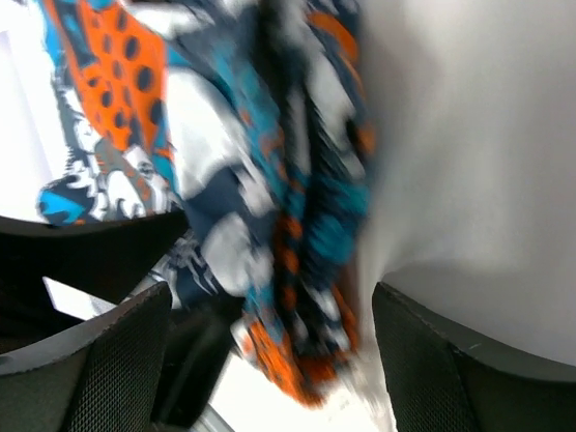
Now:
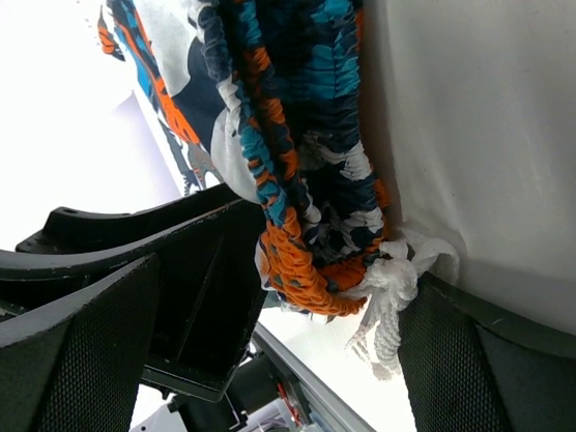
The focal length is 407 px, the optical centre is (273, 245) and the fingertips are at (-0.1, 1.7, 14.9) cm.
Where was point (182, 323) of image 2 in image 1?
[166, 392]
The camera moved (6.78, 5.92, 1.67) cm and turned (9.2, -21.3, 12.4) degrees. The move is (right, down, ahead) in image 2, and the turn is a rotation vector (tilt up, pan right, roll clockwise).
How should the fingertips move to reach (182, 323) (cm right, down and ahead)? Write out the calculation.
Same point in image 1: (166, 392)
Lens distortion: small
With the camera's turn undone = (166, 392) rotated by (-9.2, 21.3, -12.4) degrees = (360, 473)
Parallax in x = 360 - 182 = 178 px
Pixels from centre = 360 - 273 = 87 px
Depth = (focal length * move right - pixels from centre * move ahead) / parallax = (407 * 6.78 - 87 * 1.67) / 178 = (2759.46 - 145.29) / 178 = 2614.17 / 178 = 14.7 cm
Right of the camera = (x - centre x) * depth / focal length = (182 - 273) * 14.7 / 407 = -3.3 cm
Down from the camera = (y - centre y) * depth / focal length = (323 - 245) * 14.7 / 407 = 2.8 cm
From the fingertips = (right, down, depth) - fingertips = (-3.3, 2.8, 14.7) - (-0.1, 1.7, 14.9) = (-3.2, 1.1, -0.2) cm
If I closed now, would that point be between the fingertips? maybe
